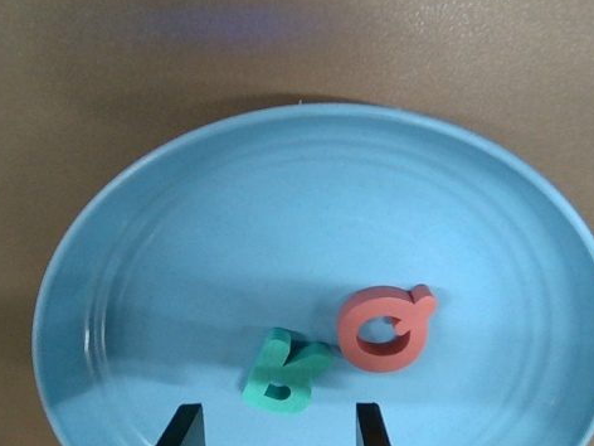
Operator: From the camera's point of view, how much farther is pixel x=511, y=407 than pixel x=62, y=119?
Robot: Roughly 3 cm.
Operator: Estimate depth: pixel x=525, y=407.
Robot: Roughly 18 cm.
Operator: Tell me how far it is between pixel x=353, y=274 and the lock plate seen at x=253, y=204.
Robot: I'd need a view that shows the lock plate, and this one doesn't.
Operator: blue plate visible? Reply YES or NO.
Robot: YES.
